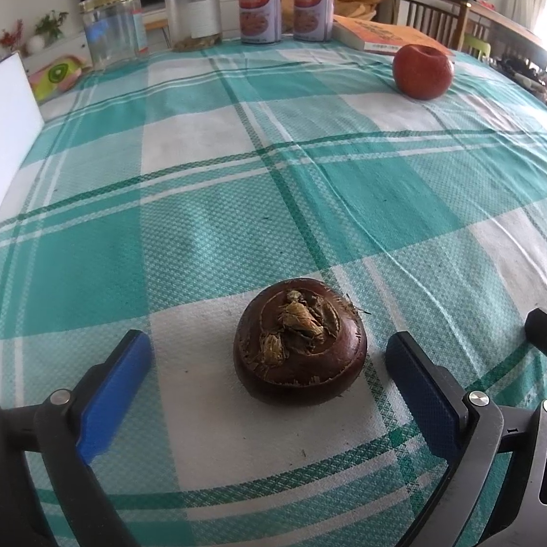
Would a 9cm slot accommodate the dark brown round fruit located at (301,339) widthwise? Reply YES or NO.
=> YES
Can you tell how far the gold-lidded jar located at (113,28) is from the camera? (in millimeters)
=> 291mm or so.
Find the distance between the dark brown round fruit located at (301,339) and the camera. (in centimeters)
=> I'd say 8.9cm.
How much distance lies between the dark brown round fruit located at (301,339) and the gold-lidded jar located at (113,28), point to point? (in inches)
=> 17.9in or so.
